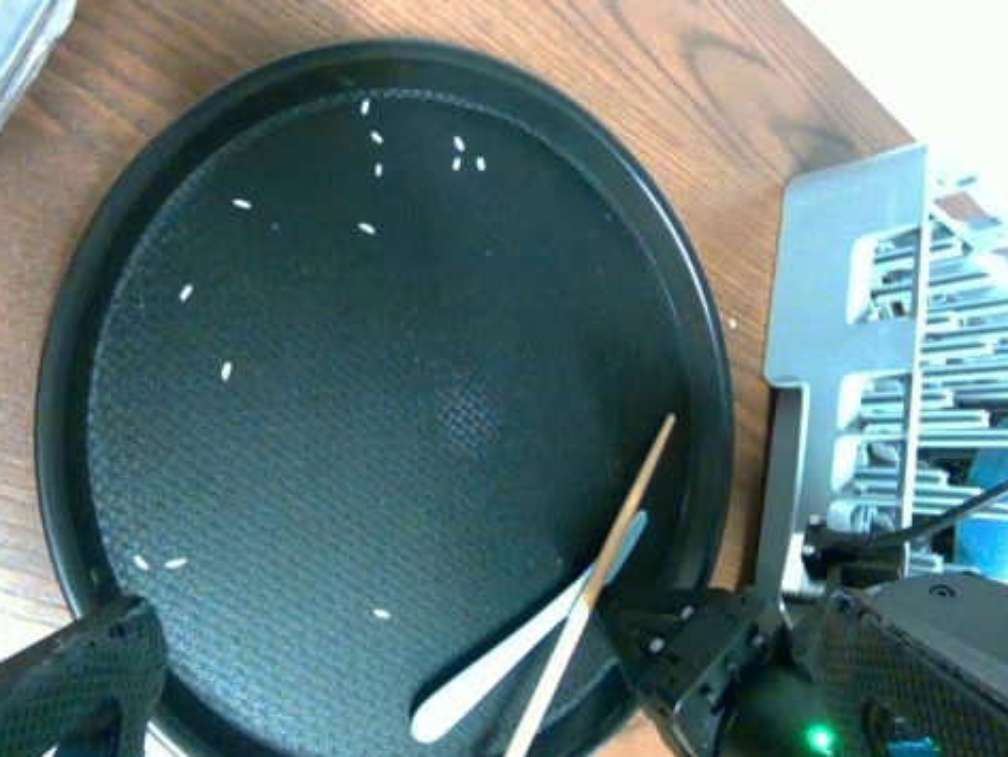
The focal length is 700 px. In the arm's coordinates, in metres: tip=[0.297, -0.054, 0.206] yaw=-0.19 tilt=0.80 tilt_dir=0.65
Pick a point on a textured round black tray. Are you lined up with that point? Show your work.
Textured round black tray: at (354, 404)
Going straight down, the gripper lands at: (179, 516)
Gap right in the picture ≈ 0.071 m
Gap up in the picture ≈ 0.047 m
Picture right, in the arm's axes = (cos(yaw), sin(yaw)) = (cos(-0.19), sin(-0.19)) = (0.982, -0.189)
Picture up, in the arm's axes = (-sin(yaw), cos(yaw)) = (0.189, 0.982)
Move = gap right × picture right + gap up × picture up = 0.071 × (0.982, -0.189) + 0.047 × (0.189, 0.982) = (0.079, 0.033) m
Goal = tip + move = (0.297, -0.054) + (0.079, 0.033) = (0.376, -0.021) m
Length of the move = √(0.079² + 0.033²) = 0.086 m
Lined up (within 0.02 m)? 0.086 ≥ 0.02, so no
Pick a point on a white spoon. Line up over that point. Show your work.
White spoon: at (446, 706)
Going straight down, the gripper lands at: (179, 516)
Gap right in the picture ≈ 0.119 m
Gap up in the picture ≈ -0.091 m
Picture right, in the arm's axes = (cos(yaw), sin(yaw)) = (cos(-0.19), sin(-0.19)) = (0.982, -0.189)
Picture up, in the arm's axes = (-sin(yaw), cos(yaw)) = (0.189, 0.982)
Move = gap right × picture right + gap up × picture up = 0.119 × (0.982, -0.189) + (-0.091) × (0.189, 0.982) = (0.100, -0.112) m
Goal = tip + move = (0.297, -0.054) + (0.100, -0.112) = (0.397, -0.166) m
Length of the move = √(0.100² + (-0.112)²) = 0.150 m
Lined up before the move (within 0.02 m)? 0.150 ≥ 0.02, so no
